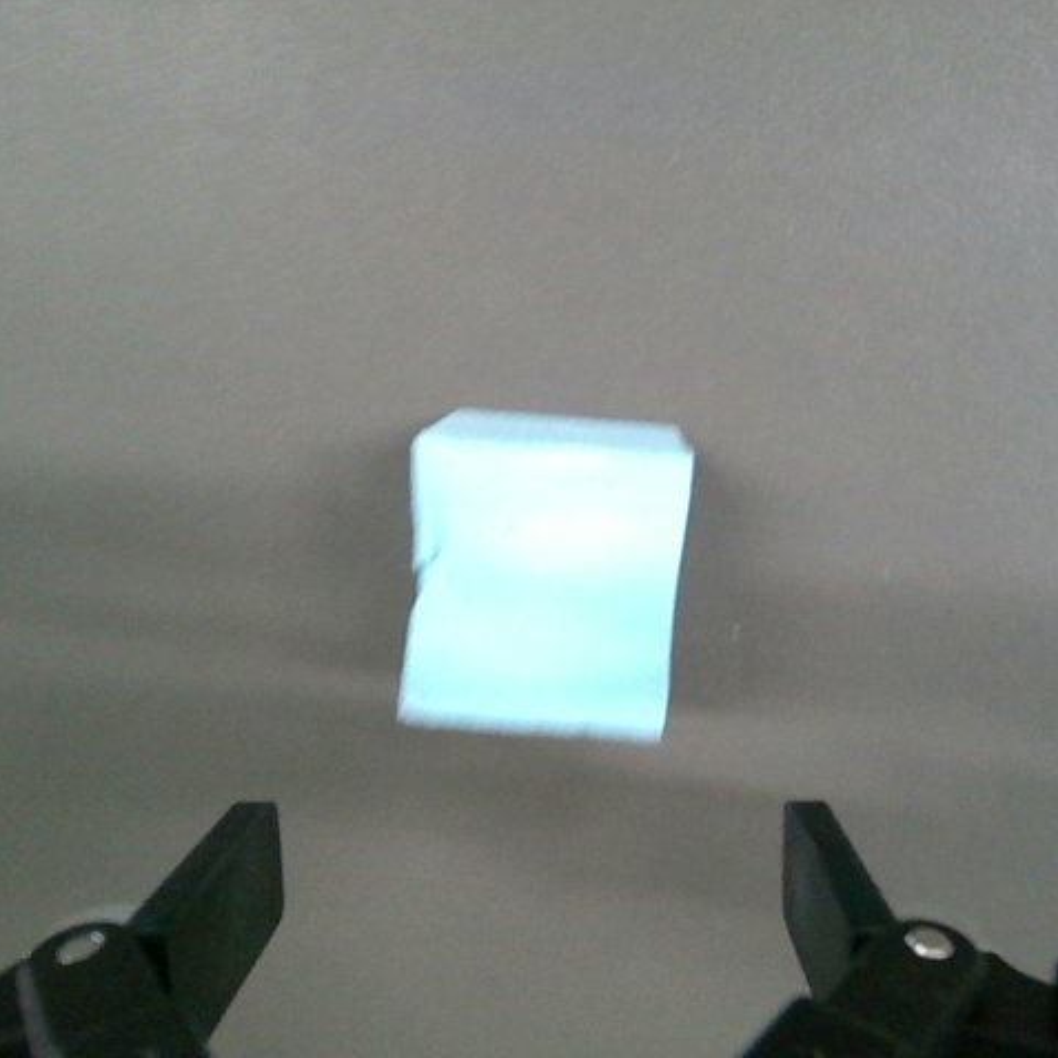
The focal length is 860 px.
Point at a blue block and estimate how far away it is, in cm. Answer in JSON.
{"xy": [548, 520], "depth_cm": 18.4}
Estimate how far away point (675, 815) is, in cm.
24.7
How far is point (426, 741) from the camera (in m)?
0.24
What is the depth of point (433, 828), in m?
0.25
